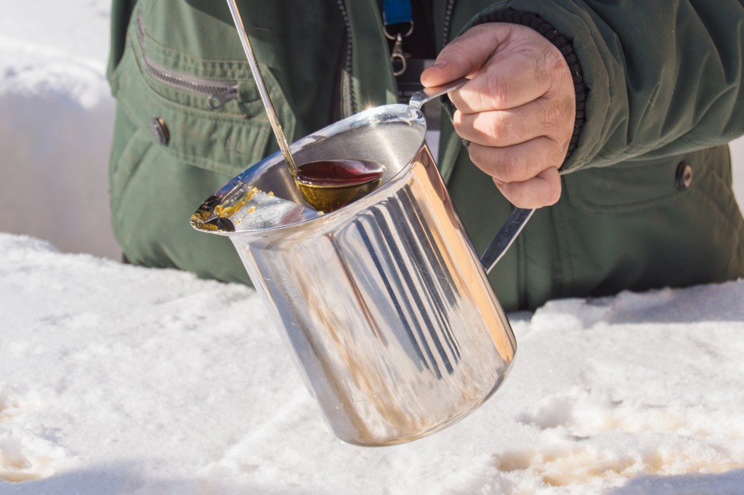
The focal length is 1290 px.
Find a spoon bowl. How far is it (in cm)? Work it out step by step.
Pixel: (337, 182)
Edges: (297, 188), (383, 173)
Span in pixels = √((383 - 297)² + (188 - 173)²) = 87 px
Physical span ≈ 4.6 cm
Depth = focal length · physical span / span in pixels = 1290 · 4.6 / 87 = 68.2 cm
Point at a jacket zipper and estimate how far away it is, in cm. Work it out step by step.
Pixel: (188, 81)
Edges: (136, 37), (236, 99)
Span in pixels = √((236 - 136)² + (99 - 37)²) = 118 px
Physical span ≈ 8.5 cm
Depth = focal length · physical span / span in pixels = 1290 · 8.5 / 118 = 92.9 cm
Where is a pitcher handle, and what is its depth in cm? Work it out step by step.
Pixel: (516, 214)
Edges: (434, 86), (508, 247)
Span in pixels = √((508 - 434)² + (247 - 86)²) = 177 px
Physical span ≈ 10.3 cm
Depth = focal length · physical span / span in pixels = 1290 · 10.3 / 177 = 75.1 cm
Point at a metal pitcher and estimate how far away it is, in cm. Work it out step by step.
Pixel: (373, 282)
Edges: (302, 139), (447, 425)
Span in pixels = √((447 - 302)² + (425 - 139)²) = 321 px
Physical span ≈ 16.5 cm
Depth = focal length · physical span / span in pixels = 1290 · 16.5 / 321 = 66.3 cm
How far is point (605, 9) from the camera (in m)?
0.785
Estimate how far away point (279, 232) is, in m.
0.630
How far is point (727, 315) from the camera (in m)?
0.903
